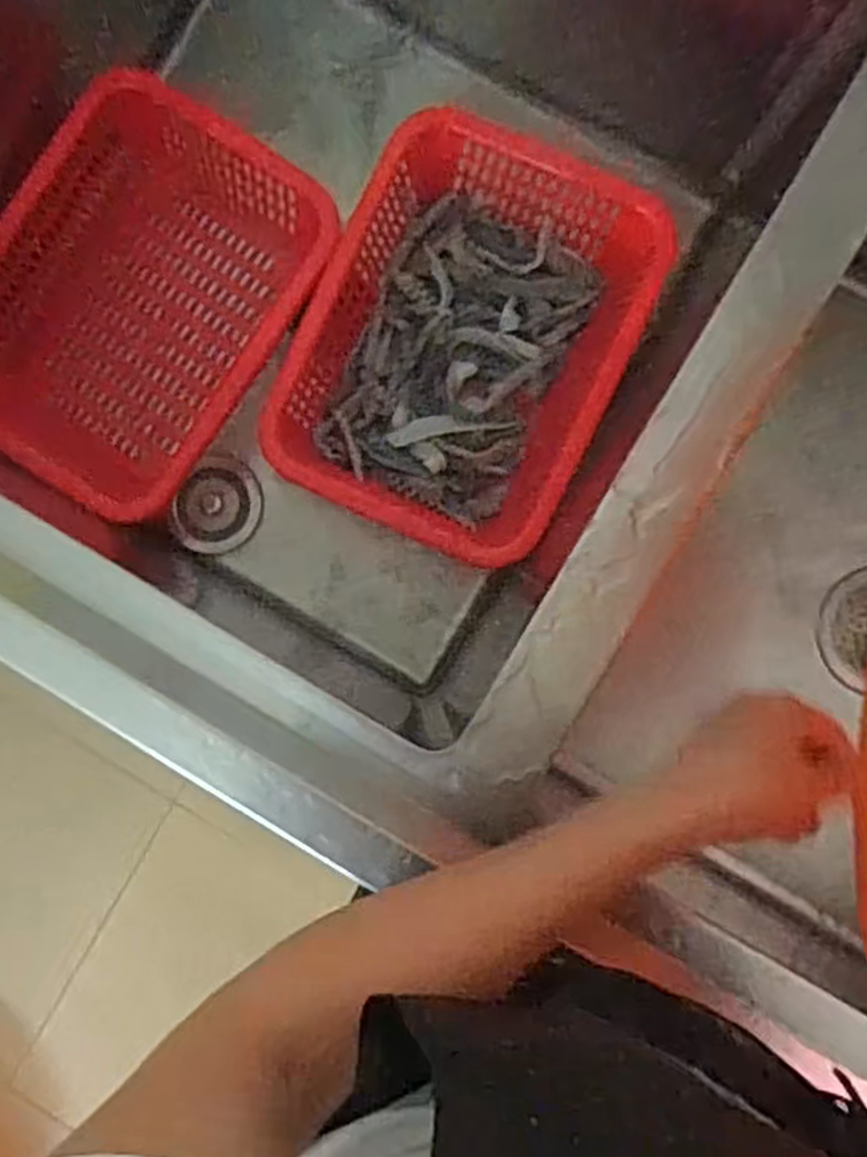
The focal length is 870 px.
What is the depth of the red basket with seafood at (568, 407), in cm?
70.3
